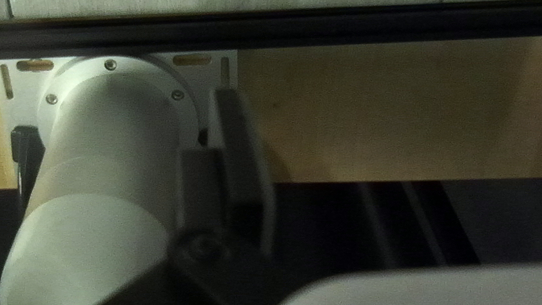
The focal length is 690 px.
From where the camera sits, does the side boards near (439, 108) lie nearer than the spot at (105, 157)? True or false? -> False.
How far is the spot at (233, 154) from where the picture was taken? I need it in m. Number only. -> 0.123
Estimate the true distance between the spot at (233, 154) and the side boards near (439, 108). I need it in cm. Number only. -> 44.4
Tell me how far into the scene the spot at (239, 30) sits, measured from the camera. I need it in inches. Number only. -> 19.1
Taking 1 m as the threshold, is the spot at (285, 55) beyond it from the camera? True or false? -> False.
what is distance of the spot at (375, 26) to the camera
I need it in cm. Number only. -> 49.1
